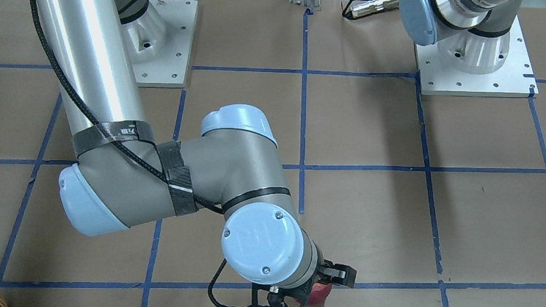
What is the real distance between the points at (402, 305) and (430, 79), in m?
0.503
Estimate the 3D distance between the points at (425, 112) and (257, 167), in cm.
60.0
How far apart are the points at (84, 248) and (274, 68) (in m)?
0.521
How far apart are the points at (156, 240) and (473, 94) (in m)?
0.698
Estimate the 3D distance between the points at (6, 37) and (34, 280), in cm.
59.2
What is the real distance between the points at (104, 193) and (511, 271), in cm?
66.3
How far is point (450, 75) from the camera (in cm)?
108.9
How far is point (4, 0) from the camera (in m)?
1.154
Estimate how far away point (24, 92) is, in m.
1.035
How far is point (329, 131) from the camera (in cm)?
101.8
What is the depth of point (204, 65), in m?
1.090
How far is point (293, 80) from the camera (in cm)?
108.3
